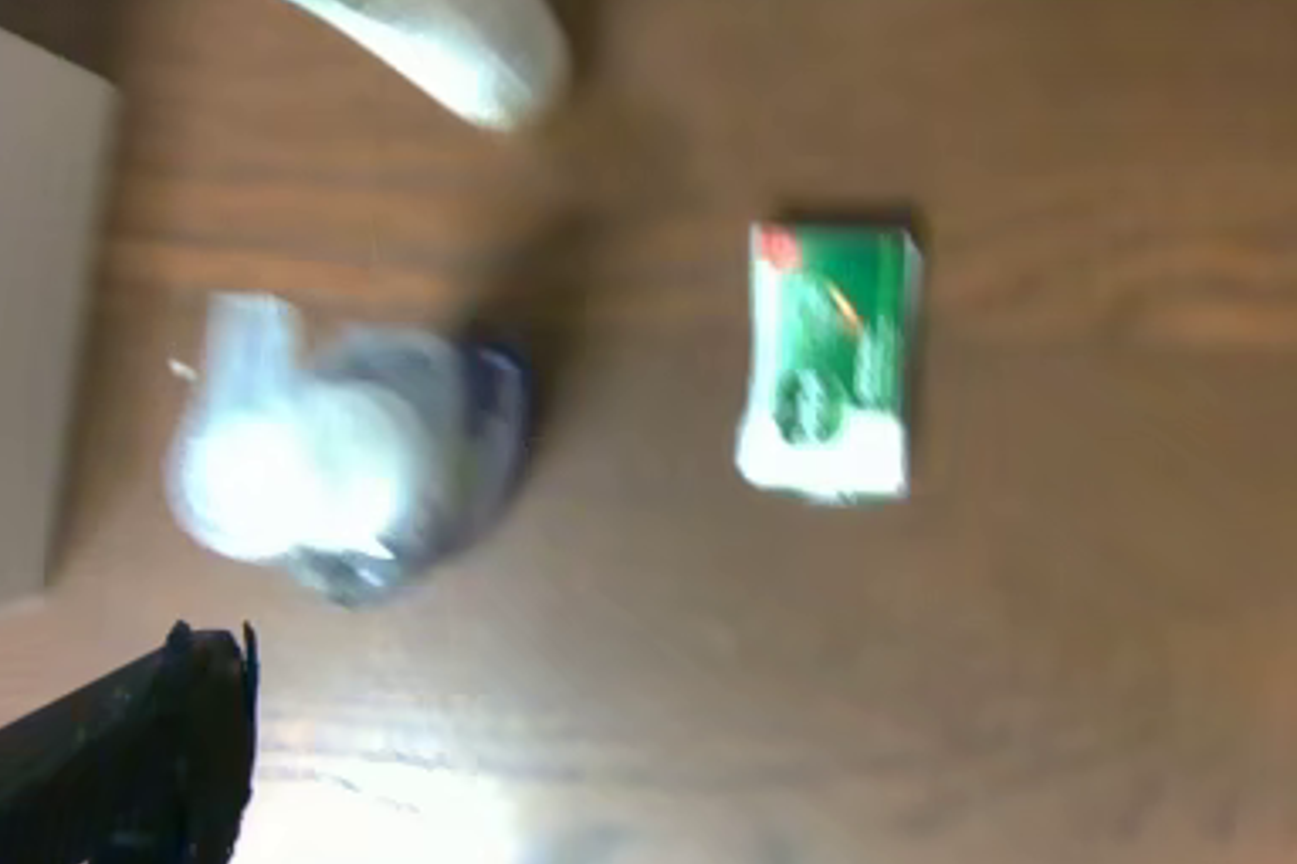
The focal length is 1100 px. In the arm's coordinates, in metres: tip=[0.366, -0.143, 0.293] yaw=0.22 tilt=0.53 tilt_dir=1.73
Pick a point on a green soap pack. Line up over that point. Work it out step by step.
Green soap pack: pixel (838, 276)
Spot straight below the gripper: (767, 503)
Offset right in the picture ≈ 0.023 m
Offset up in the picture ≈ 0.079 m
Picture right, in the arm's axes = (cos(yaw), sin(yaw)) = (cos(0.22), sin(0.22)) = (0.976, 0.218)
Picture up, in the arm's axes = (-sin(yaw), cos(yaw)) = (-0.218, 0.976)
Move = offset right × picture right + offset up × picture up = 0.023 × (0.976, 0.218) + 0.079 × (-0.218, 0.976) = (0.005, 0.082) m
Target = tip + move = (0.366, -0.143) + (0.005, 0.082) = (0.371, -0.061) m
Length of the move = √(0.005² + 0.082²) = 0.082 m
Lined up before the move (within 0.02 m)? 0.082 ≥ 0.02, so no
